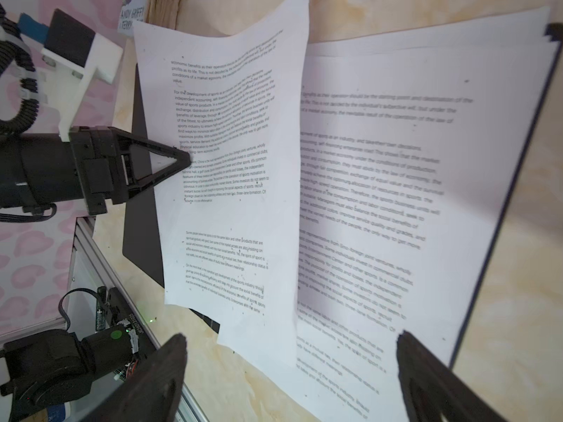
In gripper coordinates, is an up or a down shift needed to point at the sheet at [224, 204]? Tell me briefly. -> It's down.
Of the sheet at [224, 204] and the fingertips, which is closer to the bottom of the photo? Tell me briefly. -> The fingertips are closer to the bottom edge than the sheet at [224, 204].
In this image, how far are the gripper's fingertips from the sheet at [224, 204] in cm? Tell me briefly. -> The sheet at [224, 204] lies roughly 18.7 cm from the fingertips.
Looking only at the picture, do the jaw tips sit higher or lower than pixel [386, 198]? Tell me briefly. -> In the picture, the jaw tips appear lower than pixel [386, 198].
